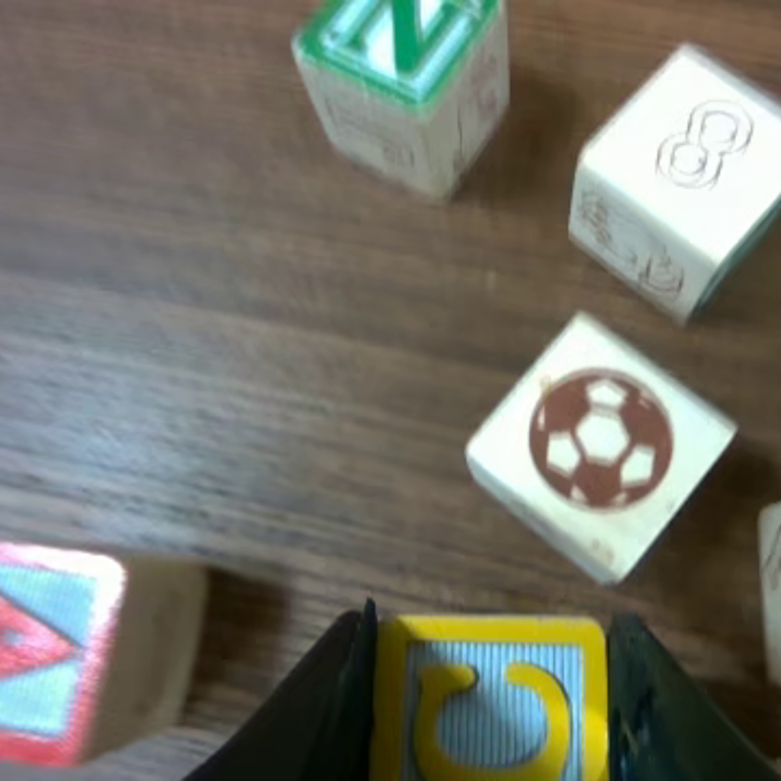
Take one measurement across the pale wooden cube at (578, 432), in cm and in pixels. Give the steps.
Physical size ≈ 3.0 cm
Edges: (517, 384), (677, 511)
Size in pixels = √((677 − 517)² + (511 − 384)²) = 204 px
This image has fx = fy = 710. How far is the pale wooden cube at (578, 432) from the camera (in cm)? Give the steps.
Distance from the camera = focal length × physical size ÷ size in pixels = 710 × 3.0 ÷ 204 = 10.4 cm
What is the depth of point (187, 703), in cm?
12.7
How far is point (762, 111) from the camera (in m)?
0.118
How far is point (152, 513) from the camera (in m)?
0.136
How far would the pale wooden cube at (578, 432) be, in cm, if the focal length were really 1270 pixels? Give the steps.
Distance from the camera = focal length × physical size ÷ size in pixels = 1270 × 3.0 ÷ 204 = 18.7 cm
